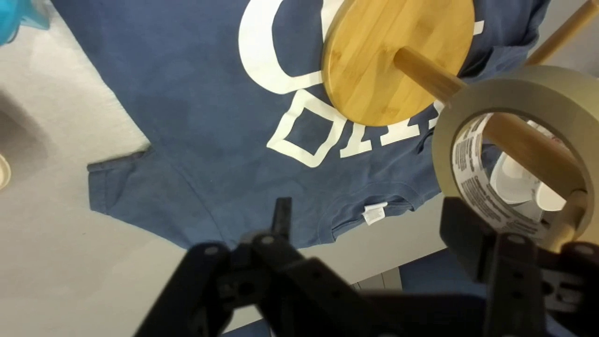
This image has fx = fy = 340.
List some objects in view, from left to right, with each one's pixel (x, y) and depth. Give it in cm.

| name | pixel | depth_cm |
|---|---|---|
| blue t-shirt | [232, 105] | 33.3 |
| beige tape roll | [565, 102] | 15.1 |

